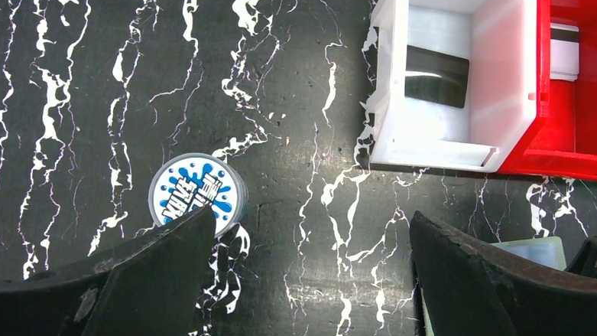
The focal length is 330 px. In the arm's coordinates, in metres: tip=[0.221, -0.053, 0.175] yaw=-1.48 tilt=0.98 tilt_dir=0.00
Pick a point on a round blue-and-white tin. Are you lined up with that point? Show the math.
Round blue-and-white tin: at (196, 181)
Spot straight below the gripper: (290, 212)
Error right in the image ≈ -0.070 m
Error up in the image ≈ 0.023 m
Image right, in the arm's axes = (cos(yaw), sin(yaw)) = (cos(-1.48), sin(-1.48)) = (0.091, -0.996)
Image up, in the arm's axes = (-sin(yaw), cos(yaw)) = (0.996, 0.091)
Move = error right × image right + error up × image up = -0.070 × (0.091, -0.996) + 0.023 × (0.996, 0.091) = (0.017, 0.072) m
Target = tip + move = (0.221, -0.053) + (0.017, 0.072) = (0.238, 0.019) m
Distance to move = √(0.017² + 0.072²) = 0.074 m
Lined up (within 0.02 m)? 0.074 ≥ 0.02, so no
